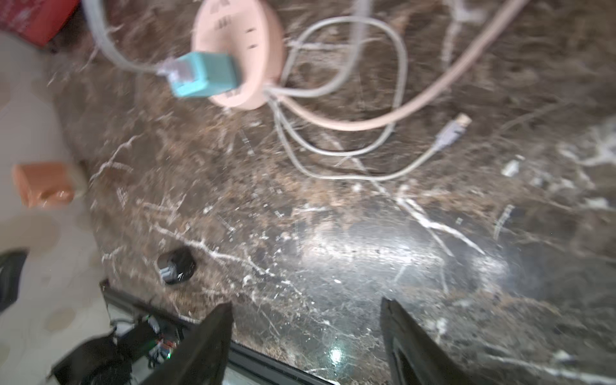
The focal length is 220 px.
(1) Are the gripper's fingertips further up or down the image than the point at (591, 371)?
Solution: up
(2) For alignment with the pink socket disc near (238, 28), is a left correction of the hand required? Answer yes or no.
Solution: yes
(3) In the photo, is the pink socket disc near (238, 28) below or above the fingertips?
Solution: above
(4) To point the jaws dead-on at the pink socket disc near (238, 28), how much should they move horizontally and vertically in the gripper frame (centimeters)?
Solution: left by 6.7 cm, then up by 12.5 cm
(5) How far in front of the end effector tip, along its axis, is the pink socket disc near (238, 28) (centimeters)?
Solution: 18.1 cm
